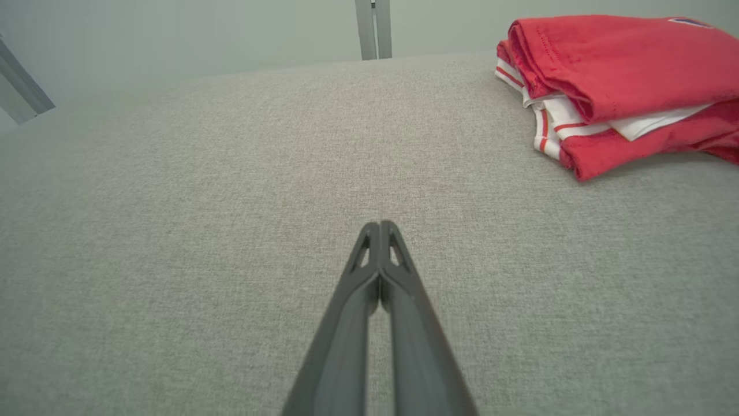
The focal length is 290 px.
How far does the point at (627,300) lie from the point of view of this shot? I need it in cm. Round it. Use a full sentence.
From the look of it, the point at (627,300) is 14 cm from the camera.
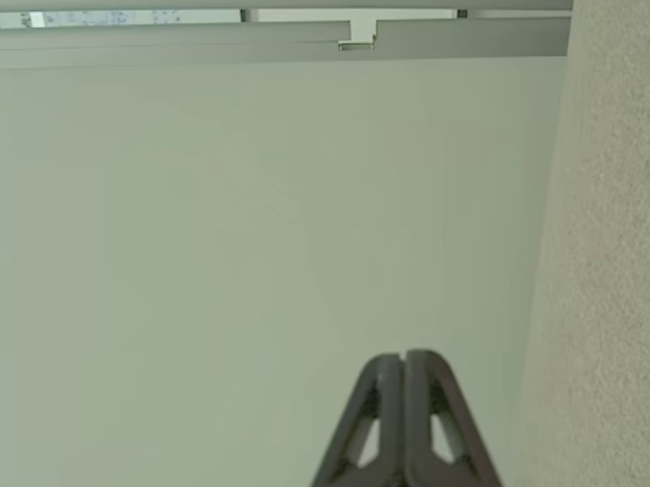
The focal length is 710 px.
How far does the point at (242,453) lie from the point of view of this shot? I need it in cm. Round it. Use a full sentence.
From the look of it, the point at (242,453) is 98 cm from the camera.
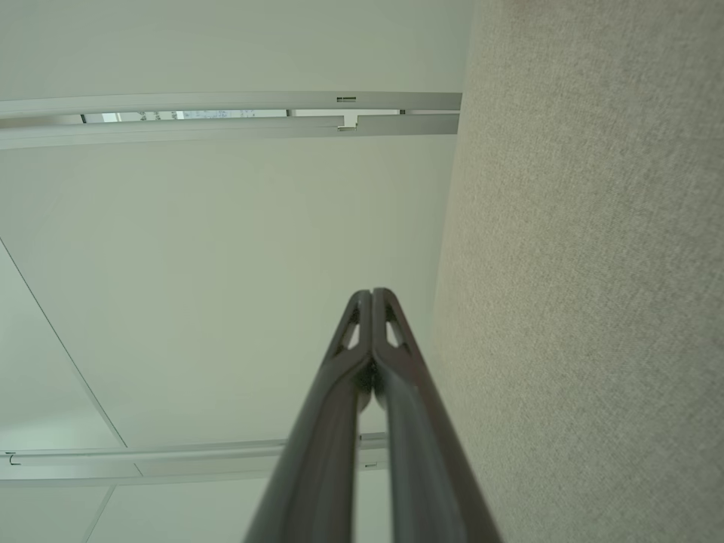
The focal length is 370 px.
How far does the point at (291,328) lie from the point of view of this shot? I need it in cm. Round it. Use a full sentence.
From the look of it, the point at (291,328) is 97 cm from the camera.
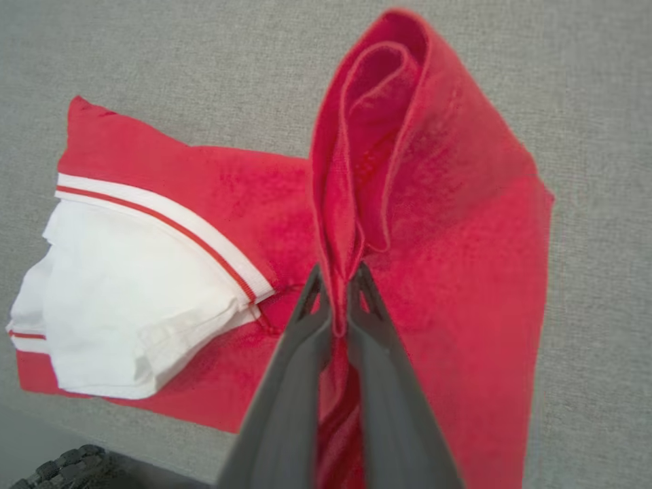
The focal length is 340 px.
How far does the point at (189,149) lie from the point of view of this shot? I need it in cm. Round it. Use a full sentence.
From the look of it, the point at (189,149) is 20 cm from the camera.
